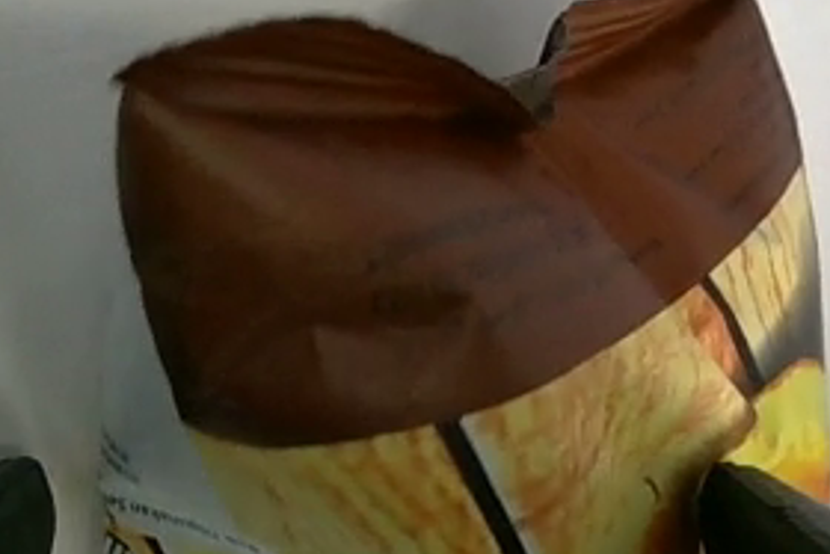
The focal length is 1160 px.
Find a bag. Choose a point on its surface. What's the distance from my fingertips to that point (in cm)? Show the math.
Where the fingertips would meet: pixel (381, 498), depth ≈ 14.9 cm
Bag: pixel (460, 321), depth ≈ 12.8 cm
Forward = object depth - fingertip depth = 12.8 - 14.9 = -2.1 cm
Right of the fingertips ≈ 0.9 cm
Down from the fingertips ≈ -2.2 cm
Distance = sqrt(forward^2 + right^2 + down^2) = sqrt((-2.1)^2 + 0.9^2 + (-2.2)^2) = 3.2 cm
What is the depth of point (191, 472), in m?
0.132
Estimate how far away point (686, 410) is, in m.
0.139
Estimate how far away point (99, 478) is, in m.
0.162
